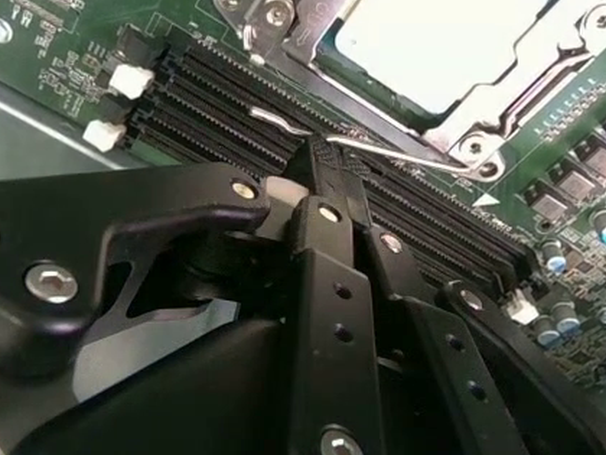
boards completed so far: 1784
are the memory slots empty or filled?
the ones that can be seen look empty.
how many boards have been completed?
1784 boards
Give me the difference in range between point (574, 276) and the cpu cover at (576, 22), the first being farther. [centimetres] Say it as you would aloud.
six centimetres
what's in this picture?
a black robot gripper is reaching over a green motherboard, with its fingertips by the metal lever of the cpu socket.
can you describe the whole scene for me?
a close-up wrist view shows a black gripper with silver screws in front of a green circuit board. behind its fingertips is a row of black memory slots with white end clips, and a bent metal lever crosses over near the fingertips. a bright cpu socket area with a metal frame is at the top, and small electronic components are on the right.
